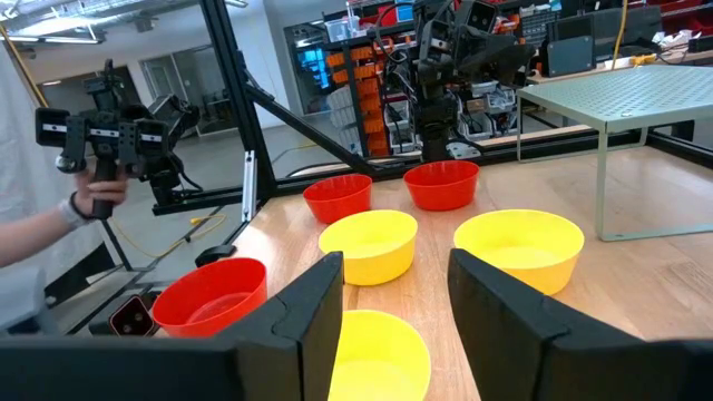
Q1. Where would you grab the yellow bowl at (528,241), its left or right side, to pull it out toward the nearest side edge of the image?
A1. Right

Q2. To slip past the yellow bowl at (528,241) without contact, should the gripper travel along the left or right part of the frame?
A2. Left

